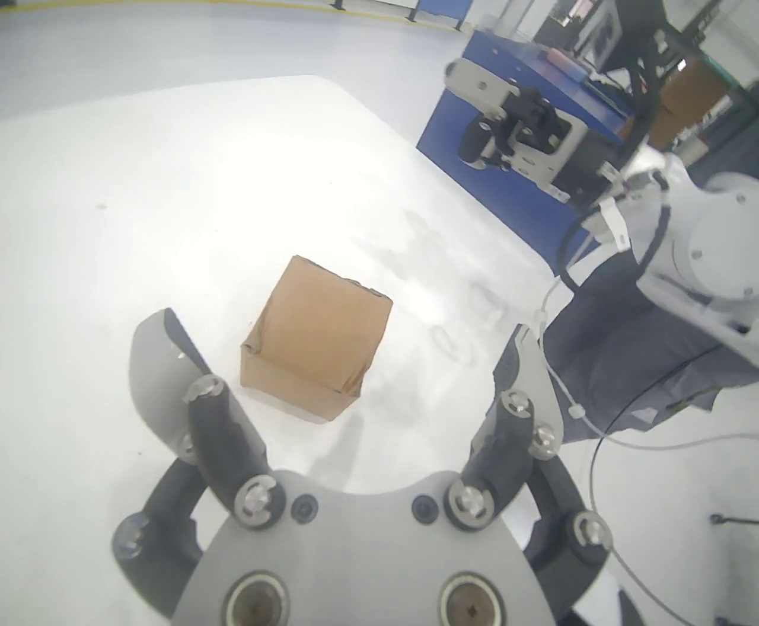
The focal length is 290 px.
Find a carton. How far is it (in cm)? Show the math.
Pixel: (316, 338)
Edges: (259, 316), (371, 362)
Apparent size = √((371 - 259)² + (362 - 316)²) = 121 px
Actual size ≈ 7.5 cm
Distance from the camera = focal length · actual size / apparent size = 290 · 7.5 / 121 = 18.0 cm
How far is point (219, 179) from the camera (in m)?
0.33
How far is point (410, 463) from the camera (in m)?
0.24
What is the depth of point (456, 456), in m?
0.26
